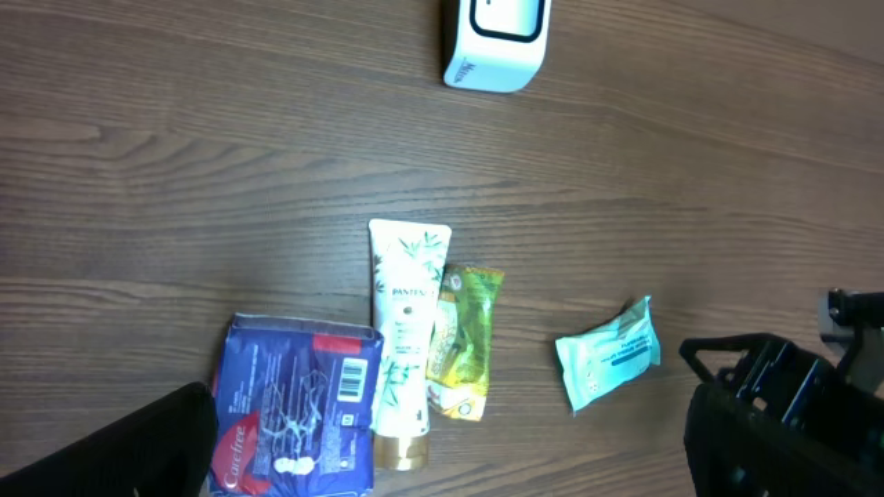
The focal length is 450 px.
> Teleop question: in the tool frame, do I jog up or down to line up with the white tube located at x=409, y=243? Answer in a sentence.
For pointing at the white tube located at x=409, y=243, the required vertical shift in the gripper's frame is down.
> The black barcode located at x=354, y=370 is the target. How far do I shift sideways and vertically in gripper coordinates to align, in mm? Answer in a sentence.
The sideways and vertical offset from the gripper's axis to the black barcode located at x=354, y=370 is 70 mm left and 168 mm down.
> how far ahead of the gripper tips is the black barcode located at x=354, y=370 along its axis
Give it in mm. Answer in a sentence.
Counting only the direction the gripper points, the black barcode located at x=354, y=370 is ahead of the jaw tips by 203 mm.
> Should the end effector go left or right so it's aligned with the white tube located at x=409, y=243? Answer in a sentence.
With the gripper as reference, the white tube located at x=409, y=243 sits to the left.
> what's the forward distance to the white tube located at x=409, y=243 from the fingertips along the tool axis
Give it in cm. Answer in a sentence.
The white tube located at x=409, y=243 lies ahead of the gripper tips, along the gripper axis, by 30.3 cm.
